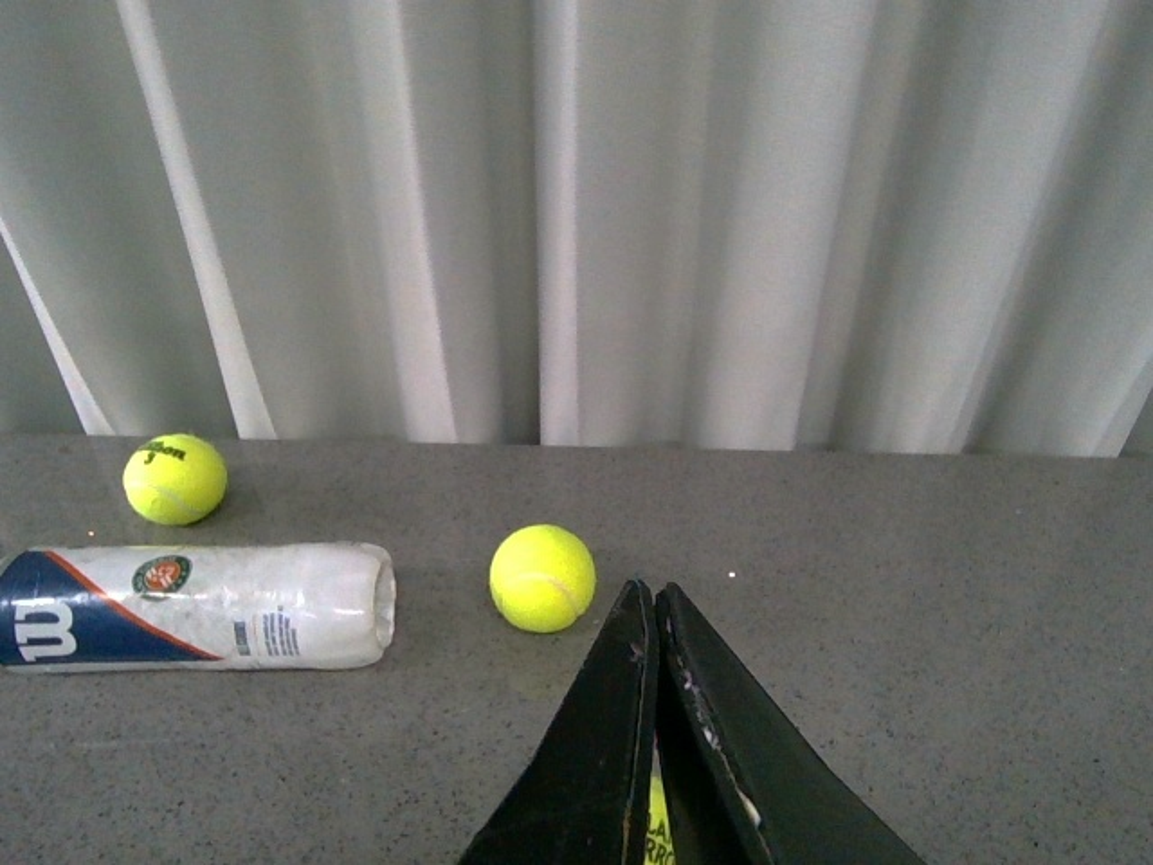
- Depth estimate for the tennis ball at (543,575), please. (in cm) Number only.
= 43.3
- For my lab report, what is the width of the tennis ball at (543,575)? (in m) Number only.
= 0.065
